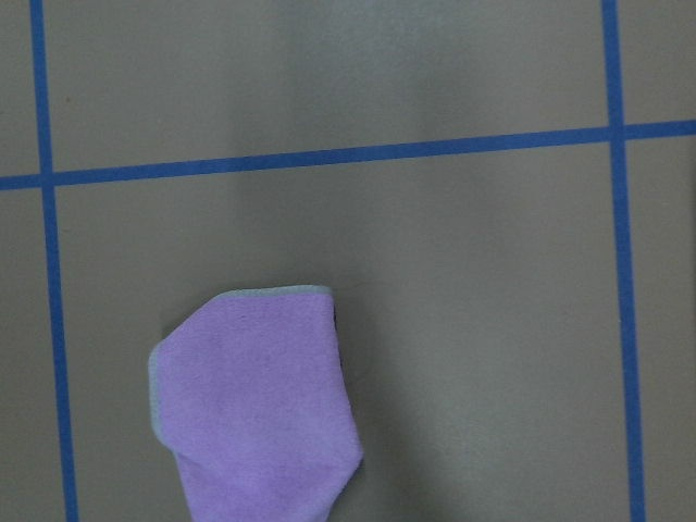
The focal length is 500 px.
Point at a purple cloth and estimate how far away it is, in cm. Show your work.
Position in the image: (252, 415)
Edge pixels: (156, 430), (345, 393)
Size in the image = √((345 - 156)² + (430 - 393)²) = 193 px
True size ≈ 13.2 cm
Depth = focal length × true size / size in the image = 500 × 13.2 / 193 = 34.2 cm
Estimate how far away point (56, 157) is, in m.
0.367
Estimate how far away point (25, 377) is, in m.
0.374
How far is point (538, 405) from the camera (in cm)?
34.2
